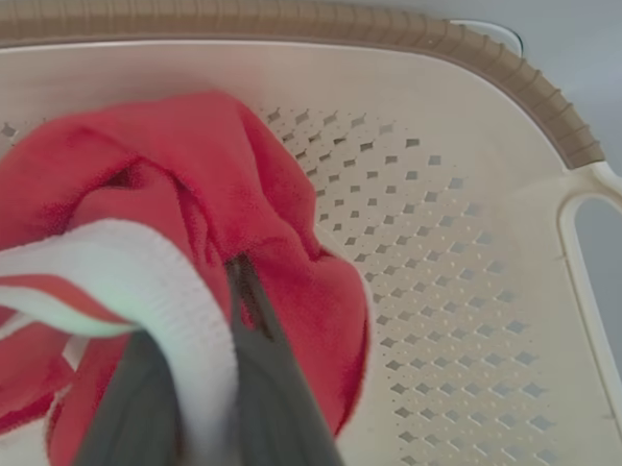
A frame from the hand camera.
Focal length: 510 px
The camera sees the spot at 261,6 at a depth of 0.17 m.
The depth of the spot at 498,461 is 0.20 m.
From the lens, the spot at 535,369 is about 0.19 m away.
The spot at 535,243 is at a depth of 0.19 m.
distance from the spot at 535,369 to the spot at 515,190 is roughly 0.06 m
